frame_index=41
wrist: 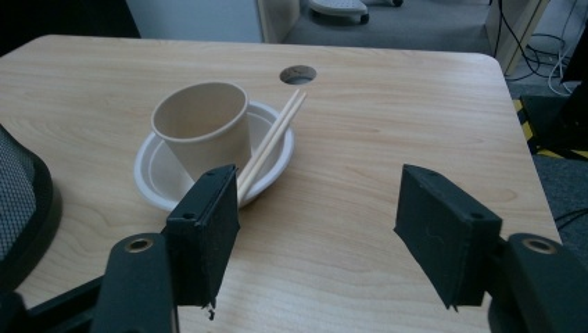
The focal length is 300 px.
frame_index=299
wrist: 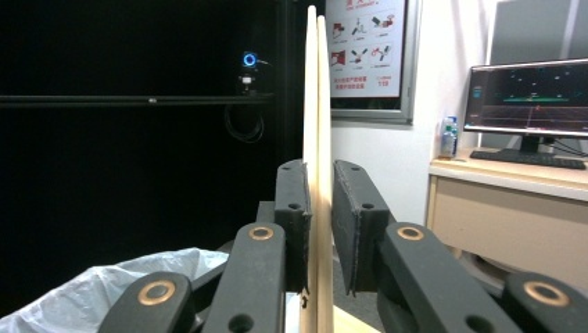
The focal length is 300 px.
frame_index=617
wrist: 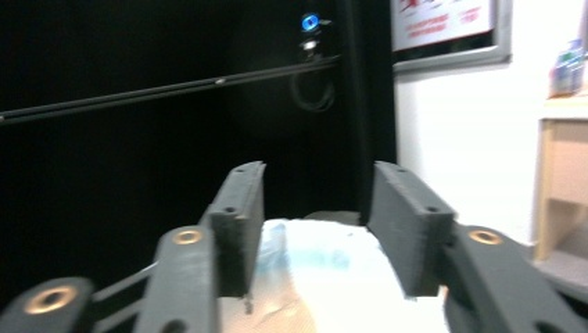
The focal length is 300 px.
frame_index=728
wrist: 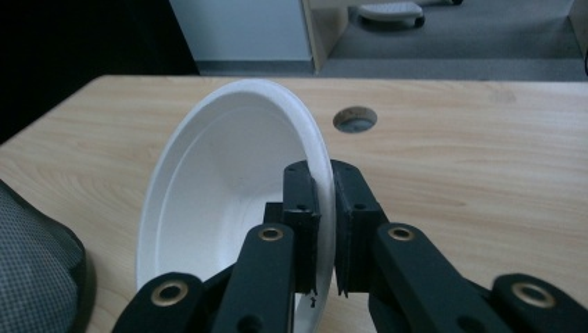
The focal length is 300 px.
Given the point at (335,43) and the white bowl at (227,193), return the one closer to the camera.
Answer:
the white bowl at (227,193)
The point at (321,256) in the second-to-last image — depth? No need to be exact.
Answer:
27 centimetres
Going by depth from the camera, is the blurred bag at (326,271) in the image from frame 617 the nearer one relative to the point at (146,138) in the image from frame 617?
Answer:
yep
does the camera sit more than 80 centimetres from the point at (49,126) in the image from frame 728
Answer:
nope
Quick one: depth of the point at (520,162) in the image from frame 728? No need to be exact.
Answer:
26 centimetres
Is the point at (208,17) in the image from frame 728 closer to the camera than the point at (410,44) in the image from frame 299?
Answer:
nope
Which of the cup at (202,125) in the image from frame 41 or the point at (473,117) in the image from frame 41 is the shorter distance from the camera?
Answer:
the cup at (202,125) in the image from frame 41
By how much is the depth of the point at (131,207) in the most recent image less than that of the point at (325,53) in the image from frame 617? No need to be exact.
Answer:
122 centimetres
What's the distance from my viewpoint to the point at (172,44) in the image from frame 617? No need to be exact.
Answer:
119 centimetres
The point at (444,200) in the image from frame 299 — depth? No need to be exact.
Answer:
147 centimetres
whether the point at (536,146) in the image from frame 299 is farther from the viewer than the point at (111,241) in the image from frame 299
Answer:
yep
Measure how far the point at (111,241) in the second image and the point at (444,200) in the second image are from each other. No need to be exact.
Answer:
155 centimetres
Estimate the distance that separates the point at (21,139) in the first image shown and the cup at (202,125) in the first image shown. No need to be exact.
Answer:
27 centimetres
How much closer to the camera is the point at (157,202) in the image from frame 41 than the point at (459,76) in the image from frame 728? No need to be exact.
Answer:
114 centimetres
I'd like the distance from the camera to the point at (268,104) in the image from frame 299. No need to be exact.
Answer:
172 centimetres
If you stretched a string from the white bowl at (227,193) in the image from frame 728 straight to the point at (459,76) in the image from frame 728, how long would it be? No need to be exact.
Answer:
147 centimetres
